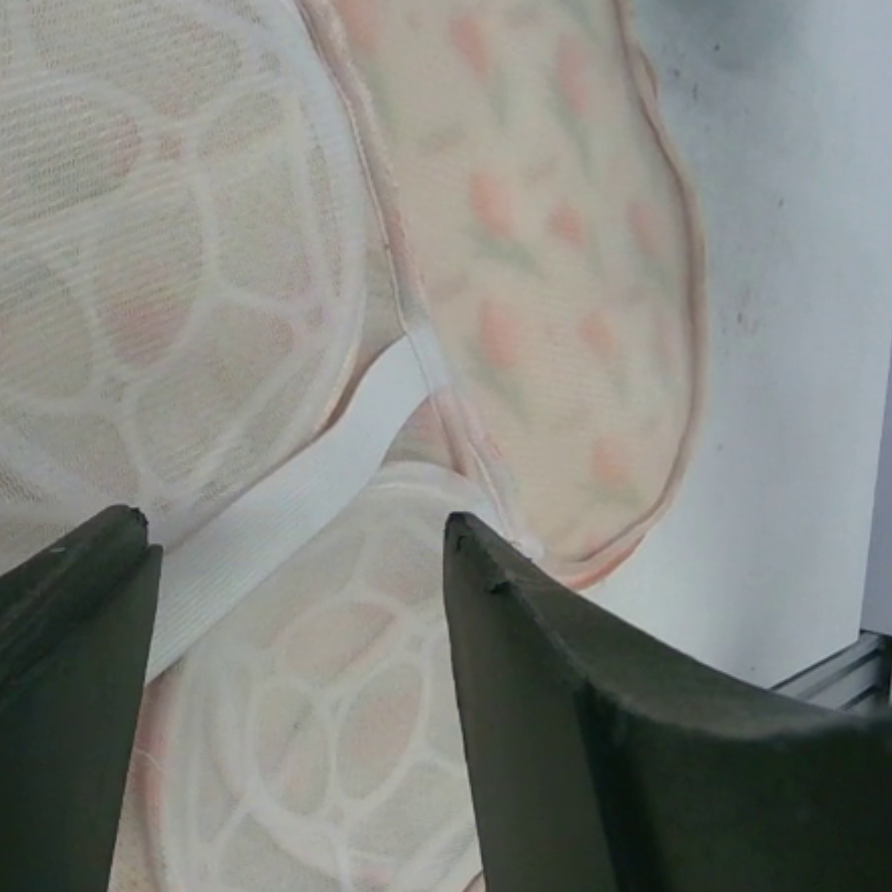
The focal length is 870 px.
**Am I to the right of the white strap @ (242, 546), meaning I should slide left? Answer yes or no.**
yes

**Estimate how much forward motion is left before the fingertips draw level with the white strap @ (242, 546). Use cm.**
4.6 centimeters

